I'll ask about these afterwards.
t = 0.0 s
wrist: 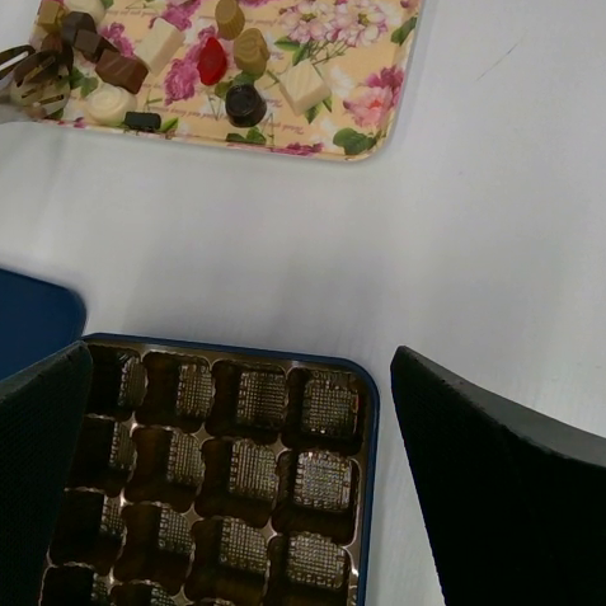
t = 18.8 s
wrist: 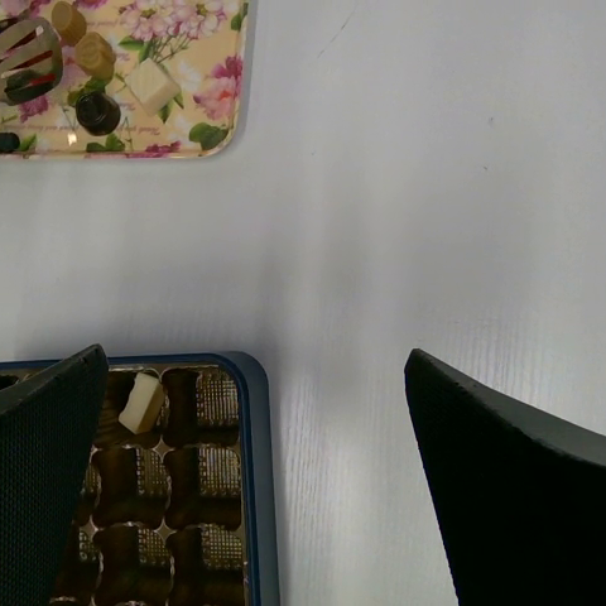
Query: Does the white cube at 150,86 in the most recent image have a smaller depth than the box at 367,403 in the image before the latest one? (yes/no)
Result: no
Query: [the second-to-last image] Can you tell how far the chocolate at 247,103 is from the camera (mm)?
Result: 331mm
